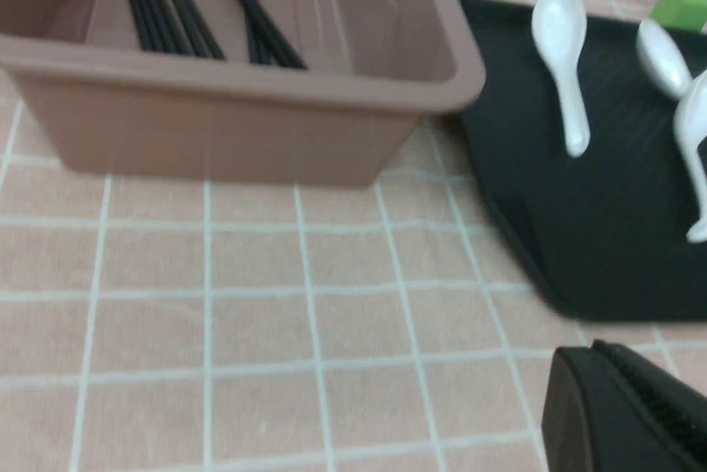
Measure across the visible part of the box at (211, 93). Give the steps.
Actual span ≈ 19.4 cm
Opposite edges: (19, 93), (478, 93)
Span in pixels = 478 − 19 = 459 px
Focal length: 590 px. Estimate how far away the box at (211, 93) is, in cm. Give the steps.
Depth = focal length × actual span / span in pixels = 590 × 19.4 / 459 = 24.9 cm
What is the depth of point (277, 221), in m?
0.313
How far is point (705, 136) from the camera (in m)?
0.426
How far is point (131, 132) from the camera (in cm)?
26.9
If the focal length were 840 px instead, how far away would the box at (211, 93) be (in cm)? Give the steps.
Depth = focal length × actual span / span in pixels = 840 × 19.4 / 459 = 35.5 cm
